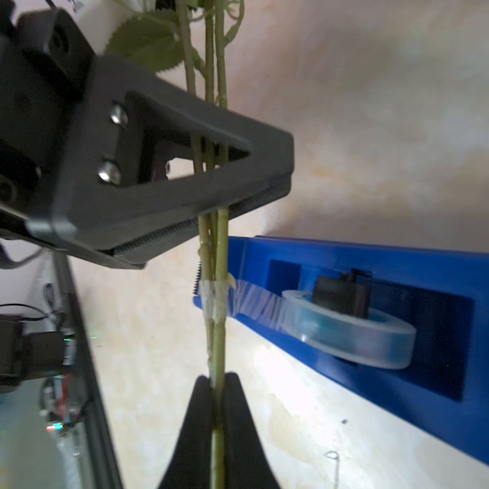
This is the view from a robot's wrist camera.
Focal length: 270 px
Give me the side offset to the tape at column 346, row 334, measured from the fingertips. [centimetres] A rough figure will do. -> right 4
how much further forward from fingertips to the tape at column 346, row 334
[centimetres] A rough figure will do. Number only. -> 1
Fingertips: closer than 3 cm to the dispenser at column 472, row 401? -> Nope.
